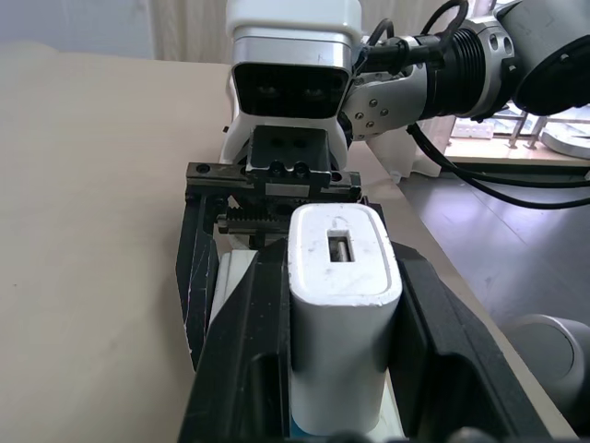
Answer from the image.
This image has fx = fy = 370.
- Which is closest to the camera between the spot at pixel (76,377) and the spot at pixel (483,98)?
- the spot at pixel (76,377)
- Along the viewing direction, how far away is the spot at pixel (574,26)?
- 22.6 centimetres
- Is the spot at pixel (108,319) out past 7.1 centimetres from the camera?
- yes
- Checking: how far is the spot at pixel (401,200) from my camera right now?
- 29.0 centimetres
